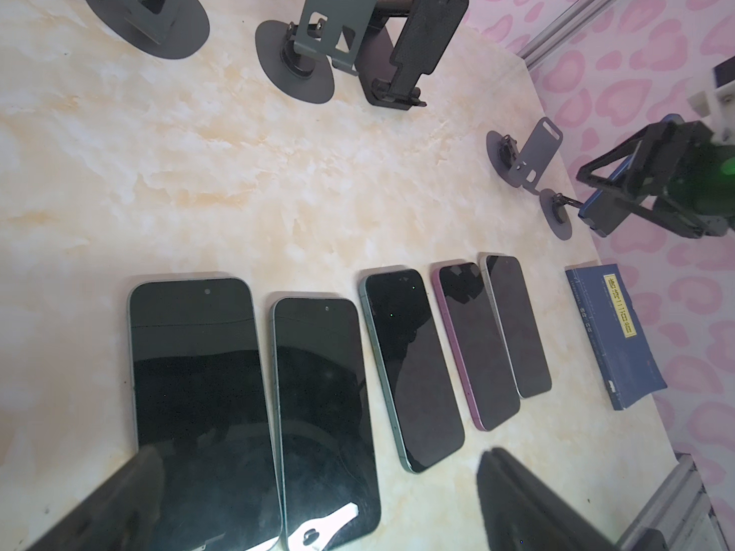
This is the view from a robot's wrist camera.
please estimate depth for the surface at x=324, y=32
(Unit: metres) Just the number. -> 0.27
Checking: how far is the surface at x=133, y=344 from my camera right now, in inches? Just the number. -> 7
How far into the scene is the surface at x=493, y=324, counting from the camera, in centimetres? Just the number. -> 37
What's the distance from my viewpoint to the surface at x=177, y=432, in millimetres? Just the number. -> 168
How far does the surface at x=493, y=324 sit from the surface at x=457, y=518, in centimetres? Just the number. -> 17
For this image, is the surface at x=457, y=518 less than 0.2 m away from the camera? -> No
